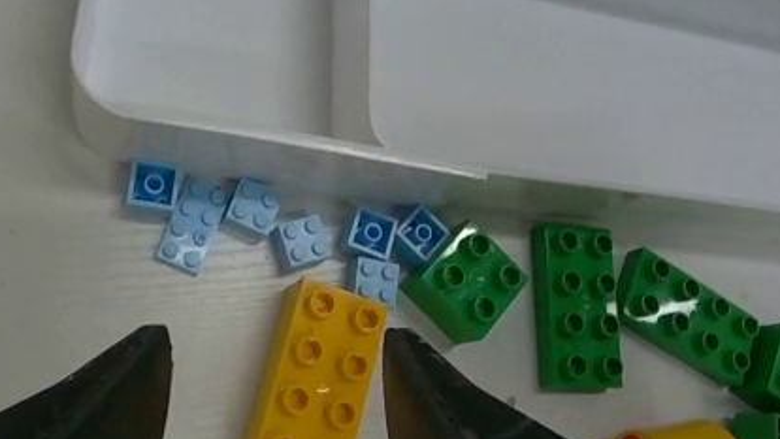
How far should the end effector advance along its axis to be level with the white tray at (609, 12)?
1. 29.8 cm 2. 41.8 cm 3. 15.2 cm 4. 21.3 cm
4
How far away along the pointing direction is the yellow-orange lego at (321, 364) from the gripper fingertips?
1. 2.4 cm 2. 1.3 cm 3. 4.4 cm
3
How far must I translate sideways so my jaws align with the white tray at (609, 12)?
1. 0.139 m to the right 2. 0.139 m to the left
1
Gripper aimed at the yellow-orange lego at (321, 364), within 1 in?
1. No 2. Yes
1
